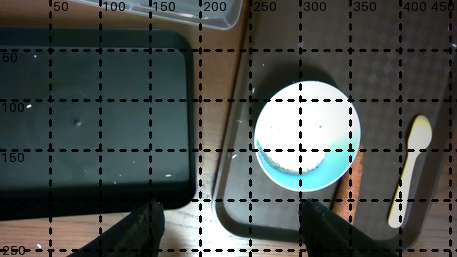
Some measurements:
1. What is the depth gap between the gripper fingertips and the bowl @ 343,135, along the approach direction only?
0.169 m
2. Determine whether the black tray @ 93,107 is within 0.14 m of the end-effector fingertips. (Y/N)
N
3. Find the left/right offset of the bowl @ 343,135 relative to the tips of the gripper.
Right 0.133 m
